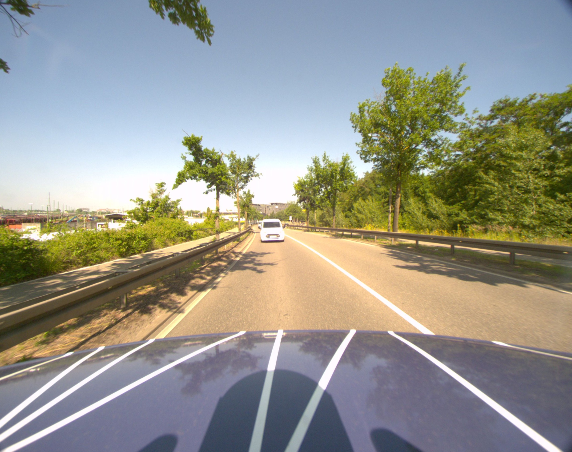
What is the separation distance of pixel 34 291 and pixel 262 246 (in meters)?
10.4

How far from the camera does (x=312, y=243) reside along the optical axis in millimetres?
15946

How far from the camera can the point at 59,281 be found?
5633 millimetres

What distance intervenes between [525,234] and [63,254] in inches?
842

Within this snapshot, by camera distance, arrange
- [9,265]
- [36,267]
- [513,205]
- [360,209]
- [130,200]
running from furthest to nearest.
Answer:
[360,209] → [130,200] → [513,205] → [36,267] → [9,265]

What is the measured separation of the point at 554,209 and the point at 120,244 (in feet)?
72.7

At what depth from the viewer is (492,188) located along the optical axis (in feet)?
46.2

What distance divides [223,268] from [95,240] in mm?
5099

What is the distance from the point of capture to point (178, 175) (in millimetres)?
10506

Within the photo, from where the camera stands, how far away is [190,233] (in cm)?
1703

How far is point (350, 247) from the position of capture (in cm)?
1300

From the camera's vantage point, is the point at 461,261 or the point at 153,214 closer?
the point at 461,261

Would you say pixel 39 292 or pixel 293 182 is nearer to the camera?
pixel 39 292

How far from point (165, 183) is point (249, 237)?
8.73 metres

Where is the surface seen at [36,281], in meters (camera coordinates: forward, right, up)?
(5.41, -6.48, -1.44)

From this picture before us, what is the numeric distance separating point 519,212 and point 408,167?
9.53 metres

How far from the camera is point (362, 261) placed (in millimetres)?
8577

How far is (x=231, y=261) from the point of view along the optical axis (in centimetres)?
897

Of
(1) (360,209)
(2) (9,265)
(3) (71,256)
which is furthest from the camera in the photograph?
(1) (360,209)

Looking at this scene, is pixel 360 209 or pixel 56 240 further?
pixel 360 209

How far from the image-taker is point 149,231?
11886 mm

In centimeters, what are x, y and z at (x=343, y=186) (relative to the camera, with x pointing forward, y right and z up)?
(2227, 590, 406)

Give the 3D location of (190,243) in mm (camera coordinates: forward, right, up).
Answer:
(15549, -7046, -1259)
